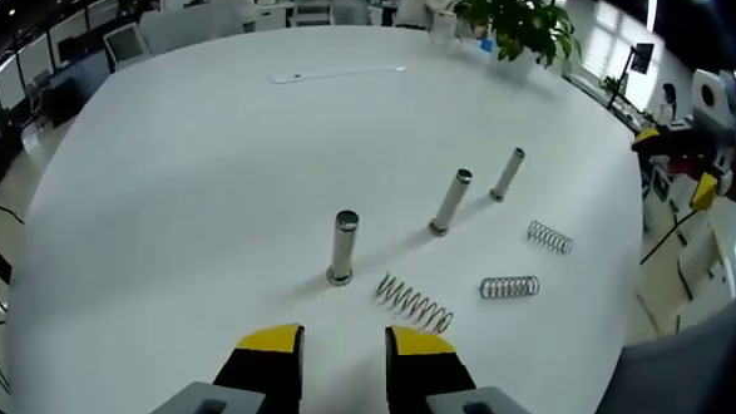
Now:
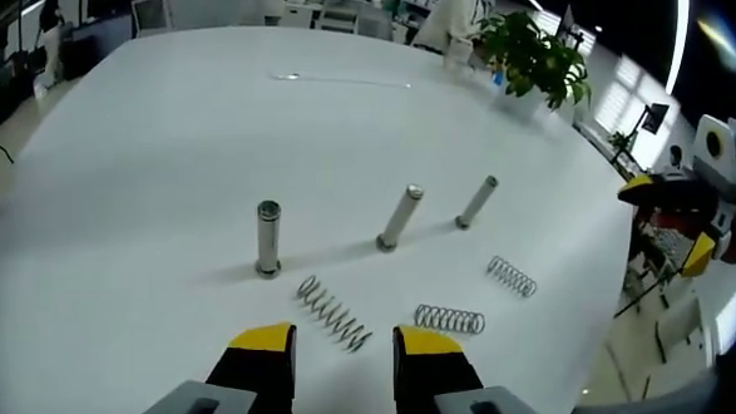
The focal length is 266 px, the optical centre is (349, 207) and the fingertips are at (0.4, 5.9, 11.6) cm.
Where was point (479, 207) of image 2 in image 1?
[511, 178]
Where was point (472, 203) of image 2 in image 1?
[503, 176]
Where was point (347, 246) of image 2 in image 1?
[405, 237]
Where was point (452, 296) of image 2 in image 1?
[505, 266]
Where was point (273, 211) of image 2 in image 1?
[352, 220]
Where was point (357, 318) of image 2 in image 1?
[436, 302]
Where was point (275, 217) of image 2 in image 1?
[354, 226]
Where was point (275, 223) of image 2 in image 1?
[353, 232]
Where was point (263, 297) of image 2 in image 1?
[344, 303]
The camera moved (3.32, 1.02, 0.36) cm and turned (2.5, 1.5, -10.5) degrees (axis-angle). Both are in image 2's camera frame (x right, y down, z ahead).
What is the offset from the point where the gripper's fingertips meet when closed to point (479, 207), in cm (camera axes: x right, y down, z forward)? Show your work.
Same point in image 1: (511, 178)
Lens distortion: too large to triangulate
Depth ≈ 22.3 cm
Right of the camera ≈ 12.0 cm
Down from the camera ≈ 0.0 cm
Offset = (right, down, depth) - fingertips = (12.0, 0.0, 22.3) - (0.4, 5.9, 11.6) = (11.6, -5.9, 10.7) cm
Between the fingers? no
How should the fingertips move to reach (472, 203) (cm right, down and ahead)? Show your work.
Same point in image 1: (503, 176)
Lens distortion: too large to triangulate
Depth ≈ 22.6 cm
Right of the camera ≈ 11.3 cm
Down from the camera ≈ -0.3 cm
Offset = (right, down, depth) - fingertips = (11.3, -0.3, 22.6) - (0.4, 5.9, 11.6) = (10.9, -6.2, 11.0) cm
Between the fingers? no
